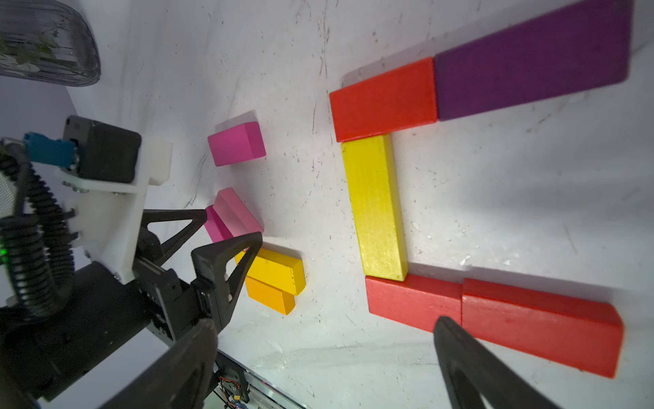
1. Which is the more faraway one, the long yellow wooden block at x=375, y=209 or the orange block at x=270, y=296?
orange block
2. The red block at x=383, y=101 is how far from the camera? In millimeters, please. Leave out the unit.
125
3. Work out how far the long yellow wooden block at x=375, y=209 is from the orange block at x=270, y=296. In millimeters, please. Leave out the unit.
161
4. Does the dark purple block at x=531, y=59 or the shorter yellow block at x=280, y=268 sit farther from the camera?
shorter yellow block
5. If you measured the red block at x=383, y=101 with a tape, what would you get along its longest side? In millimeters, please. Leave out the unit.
58
